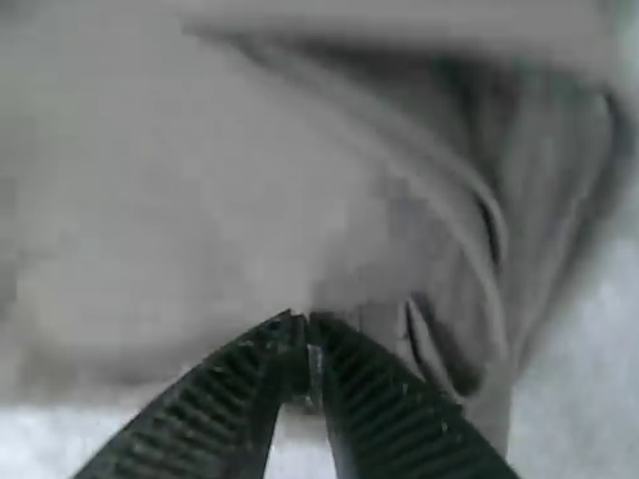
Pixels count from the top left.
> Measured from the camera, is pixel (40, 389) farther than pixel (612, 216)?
Yes
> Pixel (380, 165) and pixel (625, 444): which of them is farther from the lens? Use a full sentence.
Of the two, pixel (380, 165) and pixel (625, 444), the farther is pixel (625, 444).
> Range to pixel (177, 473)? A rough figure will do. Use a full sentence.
Pixel (177, 473) is at a depth of 9 centimeters.
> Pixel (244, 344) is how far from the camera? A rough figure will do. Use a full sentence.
Pixel (244, 344) sits 12 centimeters from the camera.
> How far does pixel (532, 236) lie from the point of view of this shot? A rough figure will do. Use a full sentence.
Looking through the camera, pixel (532, 236) is about 13 centimeters away.
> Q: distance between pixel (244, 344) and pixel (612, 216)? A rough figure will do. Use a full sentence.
The actual distance between pixel (244, 344) and pixel (612, 216) is close to 8 centimeters.
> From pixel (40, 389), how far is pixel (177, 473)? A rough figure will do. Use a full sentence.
In the real scene, pixel (40, 389) and pixel (177, 473) are separated by 11 centimeters, point to point.
